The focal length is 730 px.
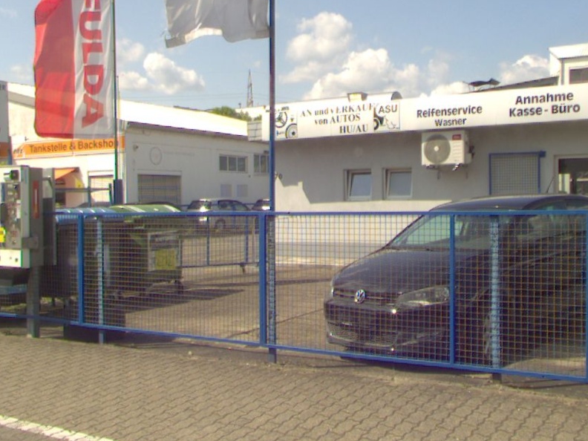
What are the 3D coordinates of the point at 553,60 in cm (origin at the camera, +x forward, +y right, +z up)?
(7668, 2739, 1622)

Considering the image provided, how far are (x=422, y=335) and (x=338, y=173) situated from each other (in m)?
10.5

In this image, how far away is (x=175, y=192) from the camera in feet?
107

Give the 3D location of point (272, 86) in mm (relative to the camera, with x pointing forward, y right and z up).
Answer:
(6267, -181, 1111)

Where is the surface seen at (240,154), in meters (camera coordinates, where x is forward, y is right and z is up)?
(36.80, -2.72, 3.22)

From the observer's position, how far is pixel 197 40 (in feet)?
19.5

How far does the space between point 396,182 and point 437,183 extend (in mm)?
1088

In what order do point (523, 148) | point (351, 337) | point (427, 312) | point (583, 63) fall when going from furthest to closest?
1. point (583, 63)
2. point (523, 148)
3. point (351, 337)
4. point (427, 312)

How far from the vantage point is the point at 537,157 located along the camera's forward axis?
14.2 m

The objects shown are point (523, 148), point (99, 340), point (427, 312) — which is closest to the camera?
point (427, 312)

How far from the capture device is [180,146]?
32892 millimetres

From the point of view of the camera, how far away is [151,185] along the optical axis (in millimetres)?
31462

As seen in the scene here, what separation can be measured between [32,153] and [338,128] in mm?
21561

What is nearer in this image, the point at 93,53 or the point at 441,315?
the point at 441,315

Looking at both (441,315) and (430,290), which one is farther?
(430,290)

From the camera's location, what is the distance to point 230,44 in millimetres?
6110

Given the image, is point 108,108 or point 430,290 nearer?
point 430,290

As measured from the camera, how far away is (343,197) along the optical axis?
16.5m

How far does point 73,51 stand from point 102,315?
6.72m

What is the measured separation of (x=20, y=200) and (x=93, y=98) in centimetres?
588

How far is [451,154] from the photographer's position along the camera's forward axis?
14.5 meters

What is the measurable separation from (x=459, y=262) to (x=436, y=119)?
944cm

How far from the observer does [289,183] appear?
17221 millimetres
